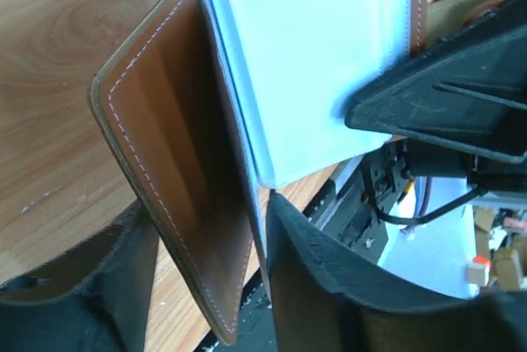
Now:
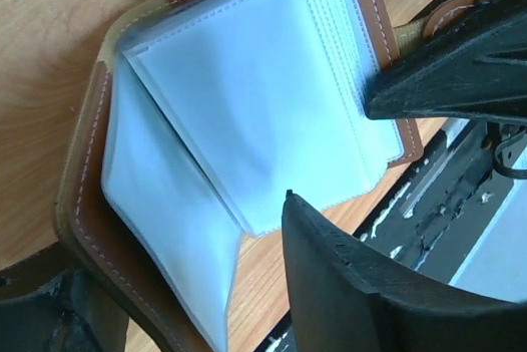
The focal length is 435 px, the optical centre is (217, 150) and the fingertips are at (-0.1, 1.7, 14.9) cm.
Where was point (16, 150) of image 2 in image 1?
[18, 105]
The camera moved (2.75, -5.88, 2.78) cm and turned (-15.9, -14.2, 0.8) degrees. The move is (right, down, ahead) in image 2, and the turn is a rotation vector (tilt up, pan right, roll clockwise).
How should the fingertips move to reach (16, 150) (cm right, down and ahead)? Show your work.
Match in image 1: (18, 105)
Lens distortion: small
Corrected for the turn = (18, 105) rotated by (15.9, 14.2, -0.8) degrees = (128, -14)
Disparity in y = -14 - 150 = -164 px
Pixels from centre = -14 - 150 = -164 px
Depth = (focal length * move down - pixels from centre * move ahead) / disparity = (435 * (-5.88) - (-164) * 2.78) / (-164) = (-2557.8 - (-455.92)) / (-164) = -2101.88 / (-164) = 12.8 cm
Right of the camera = (x - centre x) * depth / focal length = (16 - 217) * 12.8 / 435 = -5.9 cm
Down from the camera = (y - centre y) * depth / focal length = (150 - 150) * 12.8 / 435 = 0.0 cm
From the fingertips = (right, down, depth) - fingertips = (-5.9, 0.0, 12.8) - (-0.1, 1.7, 14.9) = (-5.8, -1.7, -2.1) cm
Between the fingers? no
